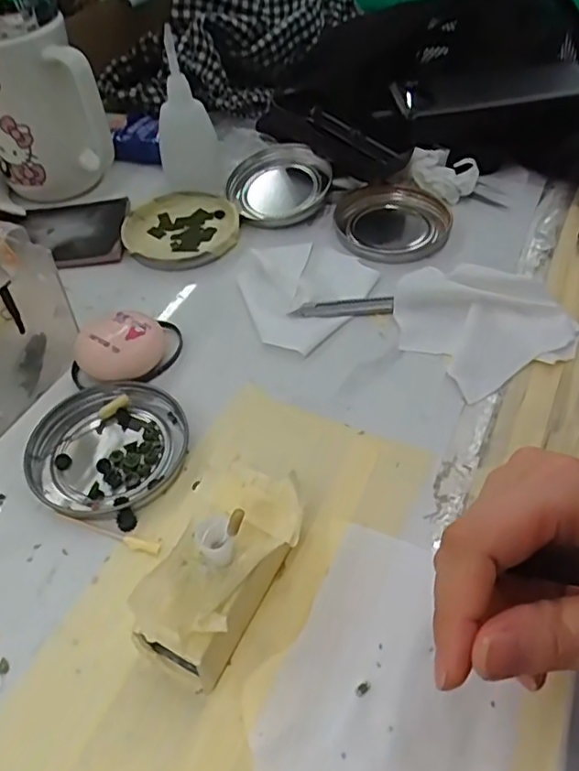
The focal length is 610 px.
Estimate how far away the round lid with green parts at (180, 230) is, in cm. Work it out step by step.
Endpoints: (120, 230), (239, 230)
True size ≈ 8.3 cm
Size in the image = 239 - 120 = 119 px
Distance from the camera = focal length * true size / size in the image = 610 * 8.3 / 119 = 42.5 cm
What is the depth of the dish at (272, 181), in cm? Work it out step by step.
Endpoints: (226, 184), (331, 184)
True size ≈ 7.7 cm
Size in the image = 331 - 226 = 105 px
Distance from the camera = focal length * true size / size in the image = 610 * 7.7 / 105 = 44.7 cm
